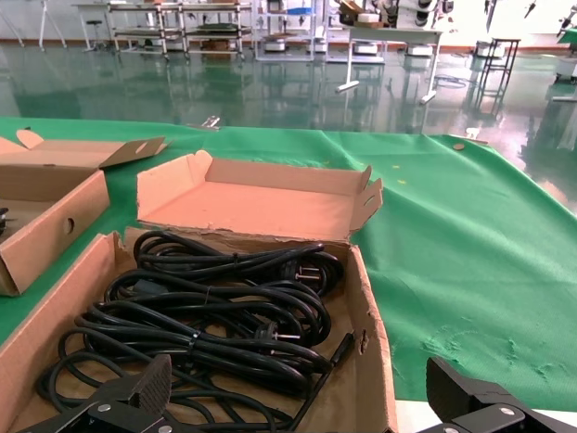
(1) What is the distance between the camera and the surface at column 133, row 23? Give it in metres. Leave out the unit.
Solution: 5.01
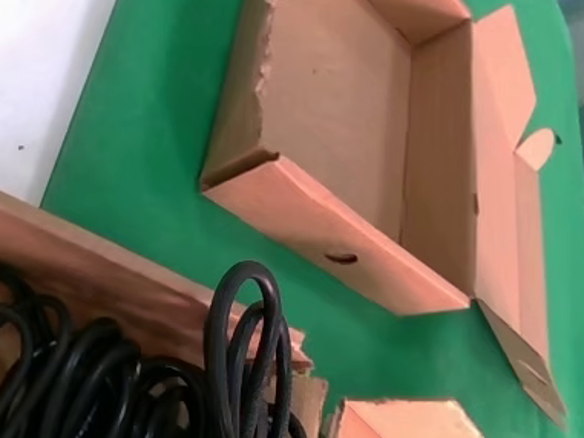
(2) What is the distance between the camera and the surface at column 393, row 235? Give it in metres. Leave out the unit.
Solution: 0.42
